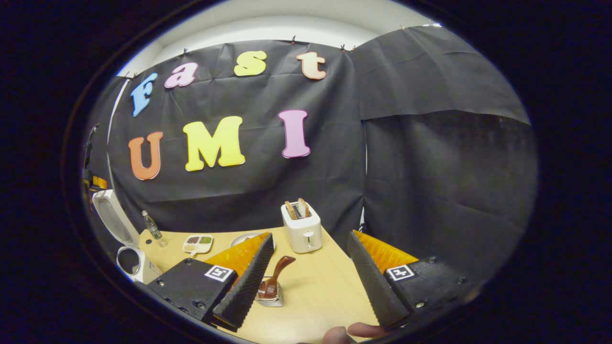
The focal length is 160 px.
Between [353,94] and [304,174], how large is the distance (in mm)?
735

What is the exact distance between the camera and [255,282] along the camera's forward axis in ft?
0.251

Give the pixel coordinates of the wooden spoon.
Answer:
(276, 276)

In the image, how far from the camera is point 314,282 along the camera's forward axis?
14.56 inches

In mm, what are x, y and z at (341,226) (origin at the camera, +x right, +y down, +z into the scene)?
(247, 427, 1048)

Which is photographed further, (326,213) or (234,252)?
(326,213)

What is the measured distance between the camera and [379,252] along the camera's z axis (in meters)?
0.095

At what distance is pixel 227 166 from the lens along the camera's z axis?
2.469ft

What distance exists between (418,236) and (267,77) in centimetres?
139.2

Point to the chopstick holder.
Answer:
(270, 298)

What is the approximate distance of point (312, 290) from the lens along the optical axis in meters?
0.332

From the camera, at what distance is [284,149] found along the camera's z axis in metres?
0.838

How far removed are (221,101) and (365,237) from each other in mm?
950

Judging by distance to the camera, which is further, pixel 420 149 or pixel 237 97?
pixel 237 97

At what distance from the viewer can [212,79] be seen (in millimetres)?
611

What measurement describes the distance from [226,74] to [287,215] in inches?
38.57

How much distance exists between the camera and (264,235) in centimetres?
13.8

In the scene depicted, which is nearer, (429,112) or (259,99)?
(429,112)

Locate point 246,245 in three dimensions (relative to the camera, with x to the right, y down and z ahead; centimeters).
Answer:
(-5.2, 6.9, 11.2)
